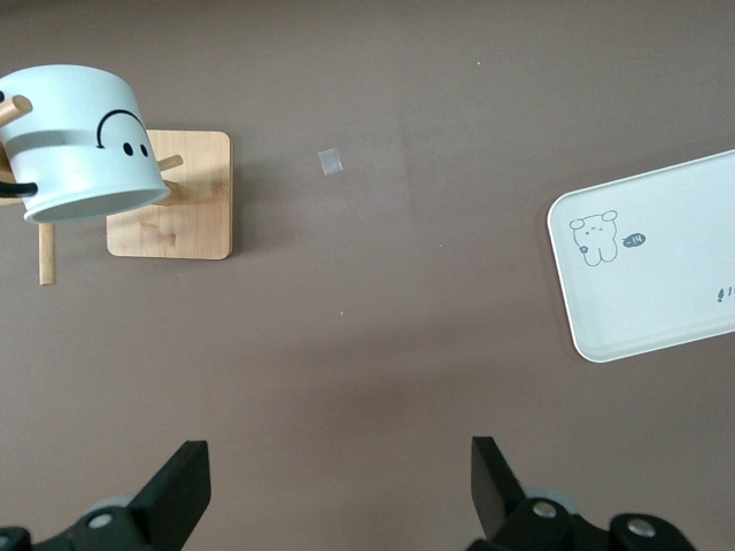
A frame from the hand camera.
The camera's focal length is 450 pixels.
Input: Distance from camera to the spot at (598, 409): does it exceed 300 millimetres?
Output: yes
Input: Distance from camera to the small pale scrap near (331, 162): does it exceed 1000 millimetres?
Output: no
Input: Distance from camera to the spot at (292, 293): does it exceed 370 millimetres?
Output: yes
Input: Distance from camera to the cup near (82, 145): does it exceed 640 millimetres?
Output: no
Input: Distance from camera to the tray near (655, 264): does it exceed 900 millimetres?
Output: no
